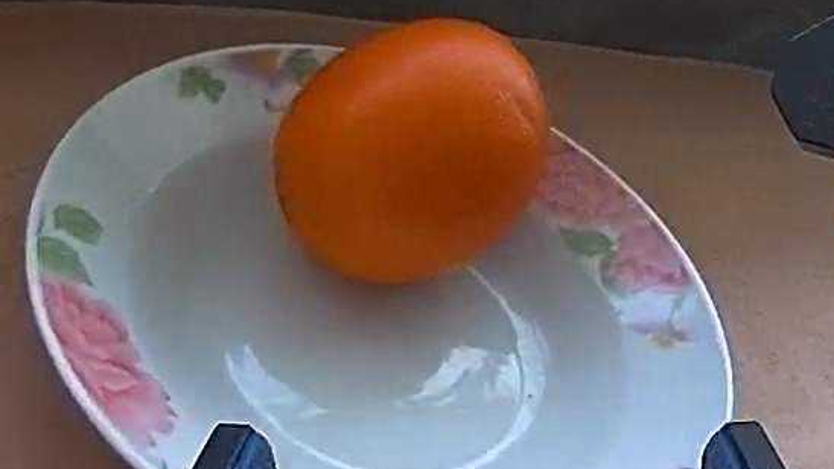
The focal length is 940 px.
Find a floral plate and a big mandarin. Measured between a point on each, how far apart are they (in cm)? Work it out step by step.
Floral plate: at (481, 436), depth: about 22.6 cm
Big mandarin: at (414, 146), depth: about 22.1 cm
Difference across the image: about 7.3 cm
Depth difference = 22.6 - 22.1 = 0.5 cm
Distance = sqrt(difference across the image^2 + depth difference^2) = sqrt(7.3^2 + 0.5^2) = 7.3 cm
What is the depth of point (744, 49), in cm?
42.7
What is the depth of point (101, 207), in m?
0.210
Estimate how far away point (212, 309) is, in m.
0.221
